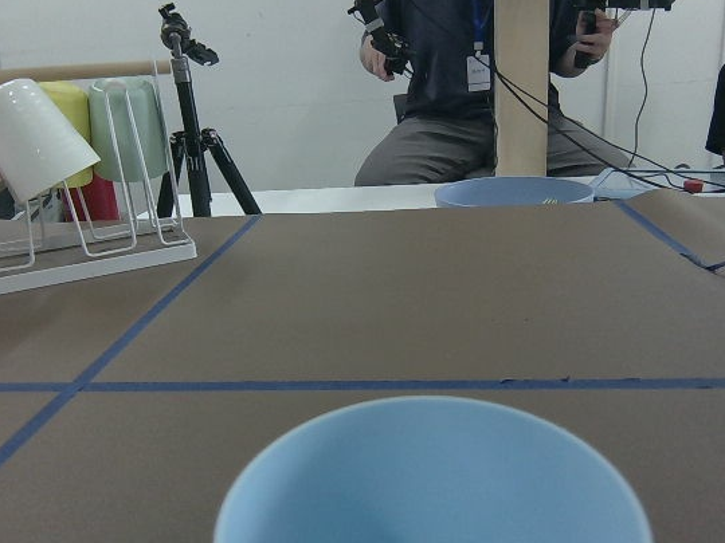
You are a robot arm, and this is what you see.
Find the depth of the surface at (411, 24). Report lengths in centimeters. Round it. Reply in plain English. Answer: The surface at (411, 24) lies at roughly 162 cm from the camera.
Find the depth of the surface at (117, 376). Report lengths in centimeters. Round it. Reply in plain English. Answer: The surface at (117, 376) lies at roughly 36 cm from the camera.
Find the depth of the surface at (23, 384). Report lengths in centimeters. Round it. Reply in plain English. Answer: The surface at (23, 384) lies at roughly 36 cm from the camera.
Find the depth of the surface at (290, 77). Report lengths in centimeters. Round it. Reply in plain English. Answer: The surface at (290, 77) lies at roughly 244 cm from the camera.
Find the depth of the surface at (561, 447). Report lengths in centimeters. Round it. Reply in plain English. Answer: The surface at (561, 447) lies at roughly 13 cm from the camera.
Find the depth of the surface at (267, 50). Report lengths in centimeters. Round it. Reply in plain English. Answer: The surface at (267, 50) lies at roughly 241 cm from the camera.
